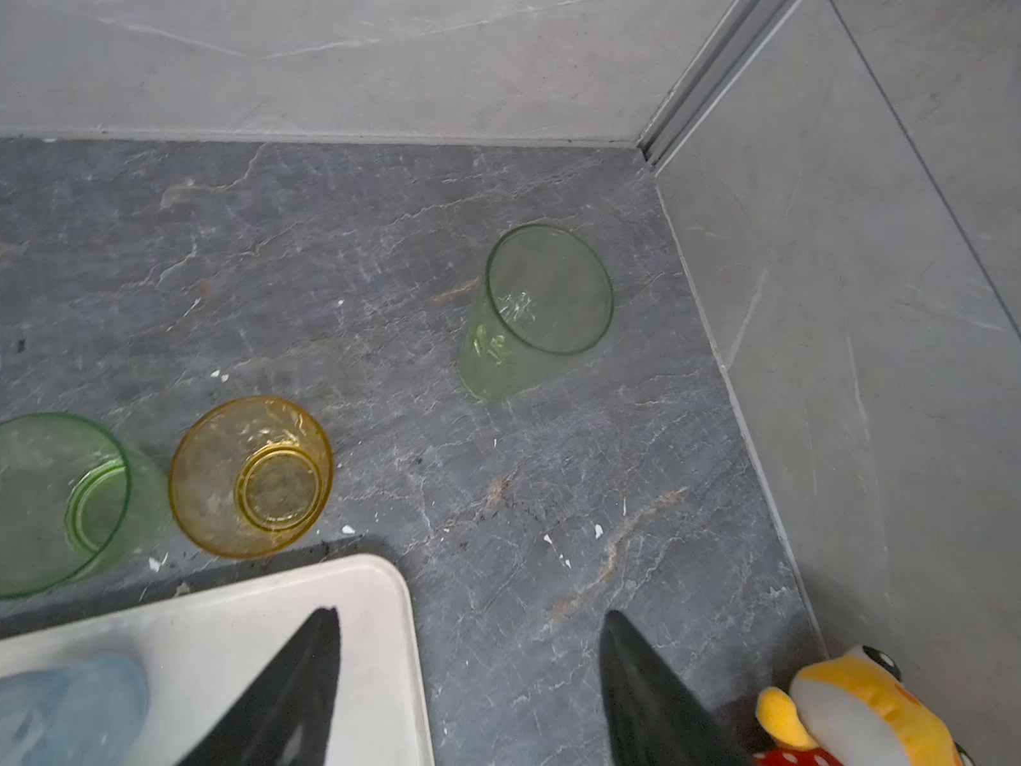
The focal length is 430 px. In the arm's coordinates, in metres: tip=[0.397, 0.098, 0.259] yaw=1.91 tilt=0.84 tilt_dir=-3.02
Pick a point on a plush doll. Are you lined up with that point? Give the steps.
Plush doll: pixel (847, 719)
Going straight down, the gripper lands at: (400, 574)
Offset right in the picture ~ 0.332 m
Offset up in the picture ~ -0.092 m
Picture right, in the arm's axes = (cos(yaw), sin(yaw)) = (cos(1.91), sin(1.91)) = (-0.333, 0.943)
Picture up, in the arm's axes = (-sin(yaw), cos(yaw)) = (-0.943, -0.333)
Move = offset right * picture right + offset up * picture up = 0.332 * (-0.333, 0.943) + (-0.092) * (-0.943, -0.333) = (-0.024, 0.344) m
Goal = tip + move = (0.397, 0.098) + (-0.024, 0.344) = (0.373, 0.442) m
Distance to move = sqrt((-0.024)**2 + 0.344**2) = 0.345 m
Lined up (within 0.02 m)? 0.345 >= 0.02, so no
